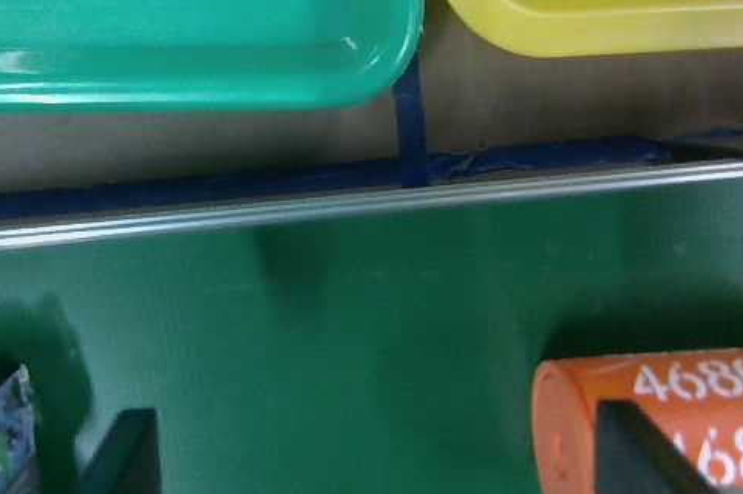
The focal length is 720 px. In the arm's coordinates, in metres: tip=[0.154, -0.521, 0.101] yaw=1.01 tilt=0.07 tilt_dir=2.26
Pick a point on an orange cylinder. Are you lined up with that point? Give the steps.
Orange cylinder: at (732, 406)
Going straight down, the gripper lands at: (358, 365)
Gap right in the image ≈ 0.087 m
Gap up in the image ≈ -0.003 m
Image right, in the arm's axes = (cos(yaw), sin(yaw)) = (cos(1.01), sin(1.01)) = (0.532, 0.847)
Image up, in the arm's axes = (-sin(yaw), cos(yaw)) = (-0.847, 0.532)
Move = gap right × image right + gap up × image up = 0.087 × (0.532, 0.847) + (-0.003) × (-0.847, 0.532) = (0.049, 0.072) m
Goal = tip + move = (0.154, -0.521) + (0.049, 0.072) = (0.203, -0.449) m
Length of the move = √(0.049² + 0.072²) = 0.087 m
Lined up (within 0.02 m)? 0.087 ≥ 0.02, so no
